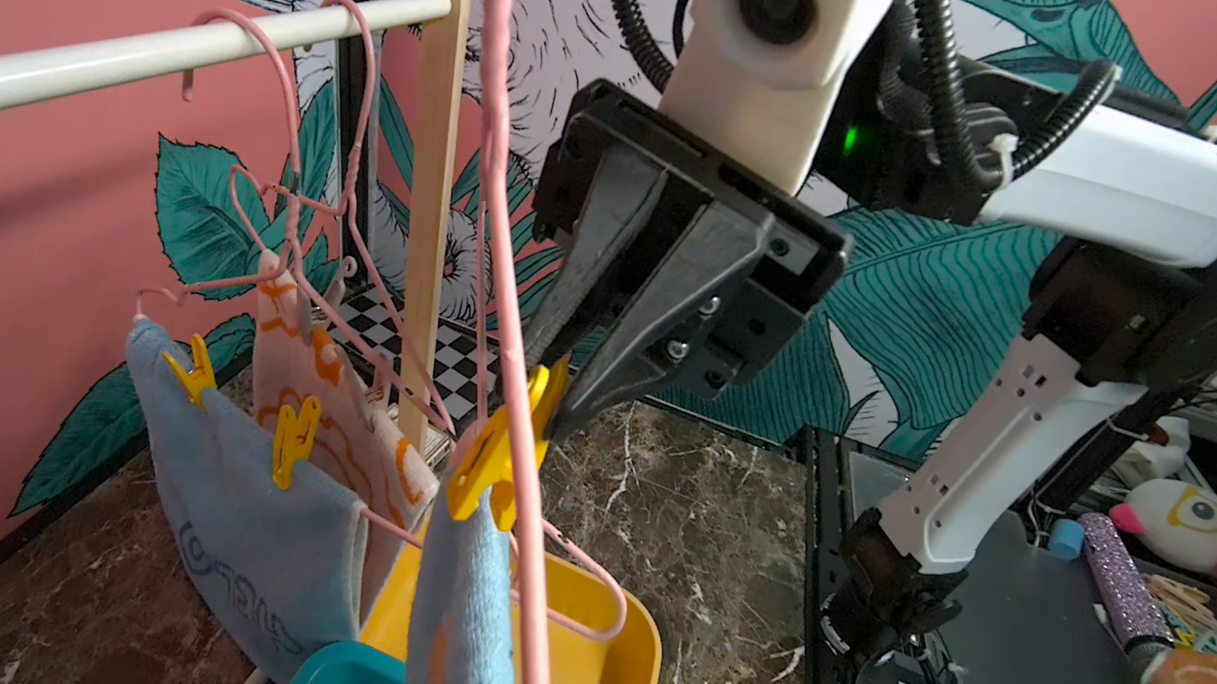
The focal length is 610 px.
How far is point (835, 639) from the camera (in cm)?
59.9
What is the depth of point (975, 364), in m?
0.76
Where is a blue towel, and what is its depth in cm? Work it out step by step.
Pixel: (272, 548)
Opposite edges: (130, 333), (344, 640)
Size in pixels = √((344 − 130)² + (640 − 333)²) = 374 px
True size ≈ 25.4 cm
Distance from the camera = focal length × true size ÷ size in pixels = 610 × 25.4 ÷ 374 = 41.4 cm
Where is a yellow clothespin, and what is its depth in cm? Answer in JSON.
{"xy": [296, 428], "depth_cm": 36.9}
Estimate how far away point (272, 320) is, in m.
0.48
